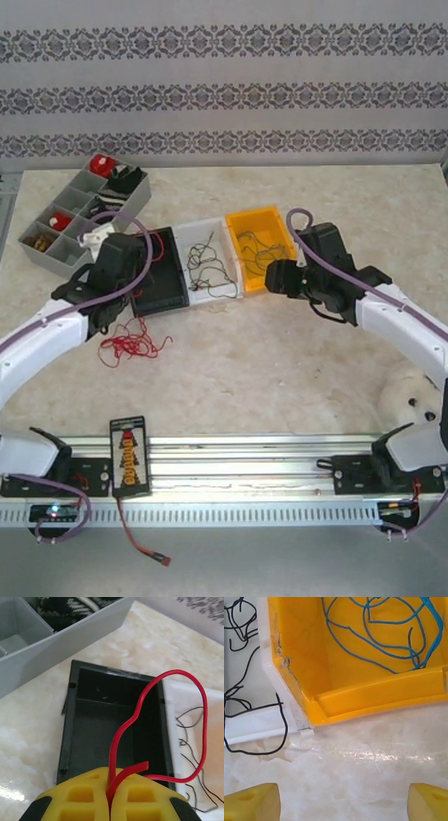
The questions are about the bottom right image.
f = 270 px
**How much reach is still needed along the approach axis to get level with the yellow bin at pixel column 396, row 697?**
Approx. 4.0 in.

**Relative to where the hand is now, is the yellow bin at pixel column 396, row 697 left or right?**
Right.

